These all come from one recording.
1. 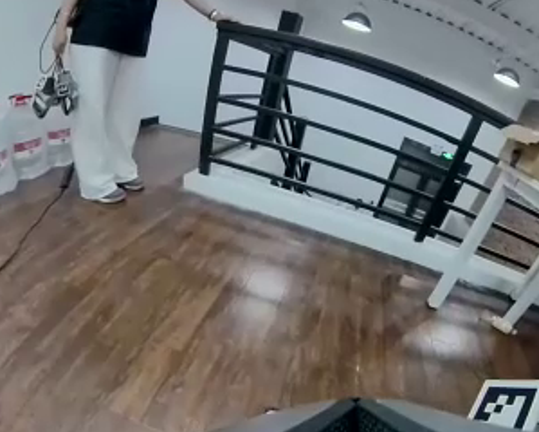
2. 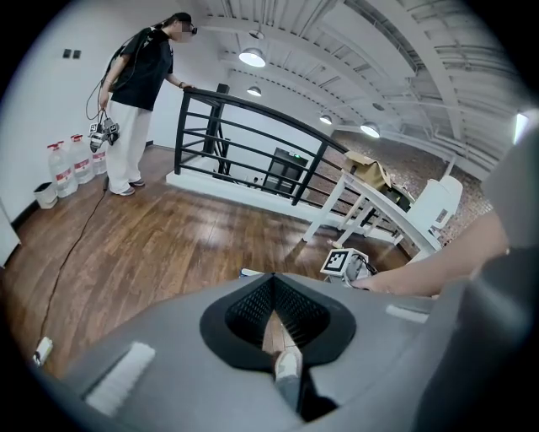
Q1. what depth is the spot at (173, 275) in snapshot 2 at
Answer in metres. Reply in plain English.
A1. Roughly 0.58 m.

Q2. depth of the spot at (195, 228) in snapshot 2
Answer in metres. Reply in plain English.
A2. I'd estimate 0.90 m.

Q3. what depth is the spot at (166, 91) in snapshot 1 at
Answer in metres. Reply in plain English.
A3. I'd estimate 3.16 m.

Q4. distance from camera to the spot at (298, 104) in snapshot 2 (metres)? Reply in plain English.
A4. About 4.60 m.

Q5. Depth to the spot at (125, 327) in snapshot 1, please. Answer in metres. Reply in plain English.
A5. Approximately 0.85 m.

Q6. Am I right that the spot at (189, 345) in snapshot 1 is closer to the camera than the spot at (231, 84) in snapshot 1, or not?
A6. Yes.

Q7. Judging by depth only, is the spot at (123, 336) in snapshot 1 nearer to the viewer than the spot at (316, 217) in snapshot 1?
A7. Yes.

